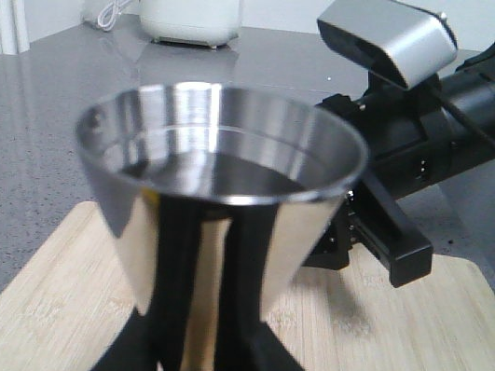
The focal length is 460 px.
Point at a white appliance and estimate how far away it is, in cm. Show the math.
Pixel: (199, 22)
Edge pixels: (142, 23), (240, 23)
Size in pixels = 240 - 142 = 98 px
Physical size ≈ 19.9 cm
Depth = focal length × physical size / size in pixels = 460 × 19.9 / 98 = 93.4 cm
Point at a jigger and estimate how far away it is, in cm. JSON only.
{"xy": [220, 182], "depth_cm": 9.2}
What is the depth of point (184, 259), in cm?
6.7
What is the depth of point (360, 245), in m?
0.31
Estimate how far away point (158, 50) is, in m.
0.89
